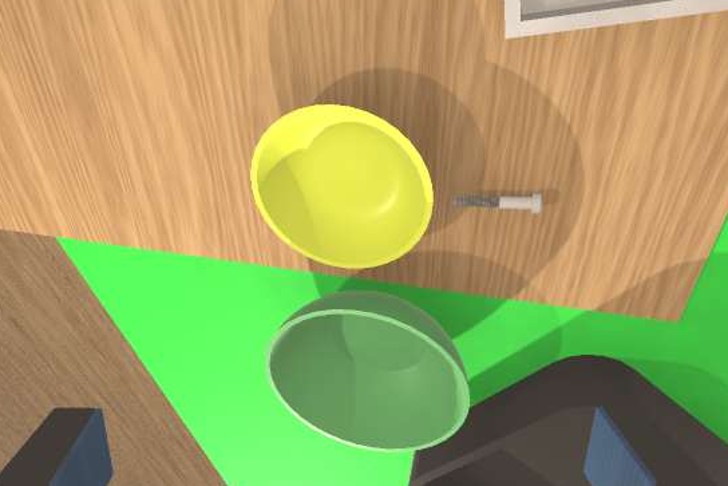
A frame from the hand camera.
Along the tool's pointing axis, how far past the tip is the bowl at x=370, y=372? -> 0.231 meters
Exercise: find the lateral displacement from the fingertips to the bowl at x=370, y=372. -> 0.022 meters to the right
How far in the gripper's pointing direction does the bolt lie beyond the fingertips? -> 0.175 meters
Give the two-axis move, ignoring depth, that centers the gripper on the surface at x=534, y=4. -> 0.075 meters to the right, then 0.081 meters up
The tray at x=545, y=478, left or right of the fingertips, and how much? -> 0.144 meters to the right
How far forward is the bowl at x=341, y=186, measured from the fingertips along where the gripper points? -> 0.199 meters
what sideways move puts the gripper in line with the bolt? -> 0.077 meters to the right
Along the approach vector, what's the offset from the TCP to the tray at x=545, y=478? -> 0.228 meters
